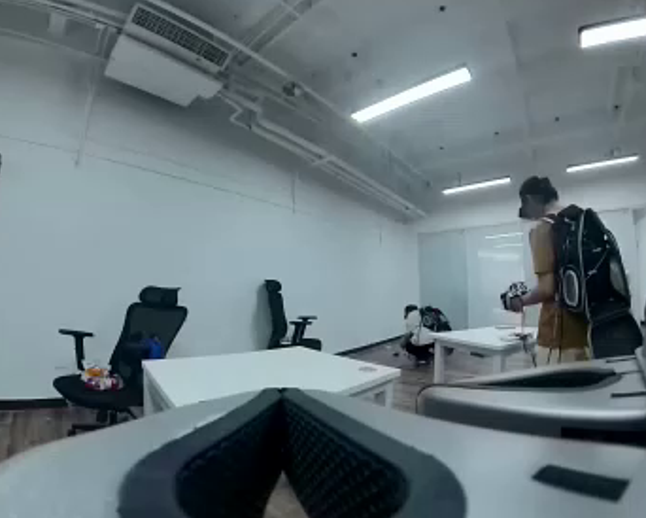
What's the 3D distance the spot at pixel <414, 471> to the spot at pixel <456, 362>? Measure in centimetres.
457
distance camera the spot at pixel <356, 91>
Measure in centimetres.
344
Tell me the distance between the camera and the spot at pixel <490, 207>. Measure in centimetres.
537
What's the distance to the spot at pixel <254, 19> from the camera position? Measure in centimetres.
204
